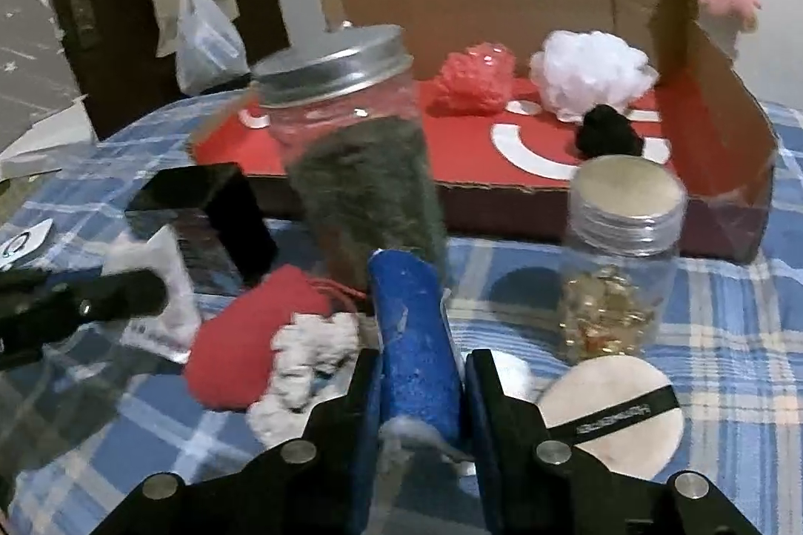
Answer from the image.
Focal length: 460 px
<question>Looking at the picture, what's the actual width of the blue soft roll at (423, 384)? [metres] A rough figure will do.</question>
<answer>0.02 m</answer>
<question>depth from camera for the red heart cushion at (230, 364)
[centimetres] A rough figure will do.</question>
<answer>18 cm</answer>
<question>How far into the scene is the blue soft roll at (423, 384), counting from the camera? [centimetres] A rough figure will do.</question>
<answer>11 cm</answer>
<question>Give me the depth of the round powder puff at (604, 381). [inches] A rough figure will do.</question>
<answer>6 in</answer>
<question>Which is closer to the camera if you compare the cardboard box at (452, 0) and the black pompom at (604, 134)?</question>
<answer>the black pompom</answer>
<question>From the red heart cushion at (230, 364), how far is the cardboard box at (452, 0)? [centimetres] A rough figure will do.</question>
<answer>39 cm</answer>
